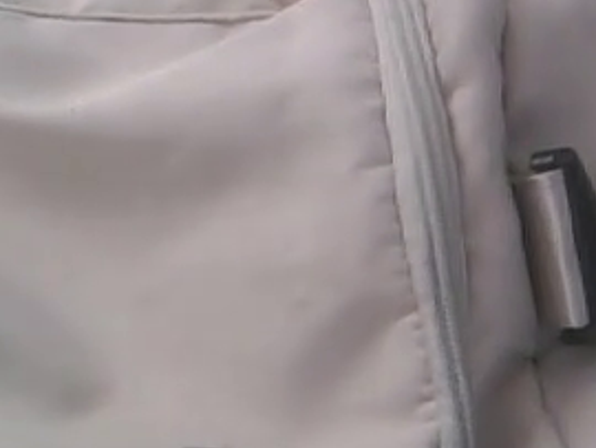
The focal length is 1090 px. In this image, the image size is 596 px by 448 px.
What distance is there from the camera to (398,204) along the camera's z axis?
23.4 centimetres

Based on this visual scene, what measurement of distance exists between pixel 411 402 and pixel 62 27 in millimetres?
179

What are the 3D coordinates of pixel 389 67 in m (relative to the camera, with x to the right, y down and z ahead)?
(0.021, -0.036, 0.252)

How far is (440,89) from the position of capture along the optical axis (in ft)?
0.800

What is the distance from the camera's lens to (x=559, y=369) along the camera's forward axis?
23.9 centimetres

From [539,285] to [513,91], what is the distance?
46 millimetres

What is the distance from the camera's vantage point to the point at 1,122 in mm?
309

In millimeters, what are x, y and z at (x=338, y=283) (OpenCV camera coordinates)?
(9, 13, 237)

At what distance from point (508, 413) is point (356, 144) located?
68 mm

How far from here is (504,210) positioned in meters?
0.241

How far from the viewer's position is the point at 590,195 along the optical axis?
0.242 m

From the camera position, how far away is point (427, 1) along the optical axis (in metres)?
0.262

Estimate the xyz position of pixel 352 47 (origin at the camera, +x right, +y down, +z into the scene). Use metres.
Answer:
(0.013, -0.042, 0.263)

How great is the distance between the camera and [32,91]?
0.317m

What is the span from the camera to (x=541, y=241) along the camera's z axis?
0.241 meters
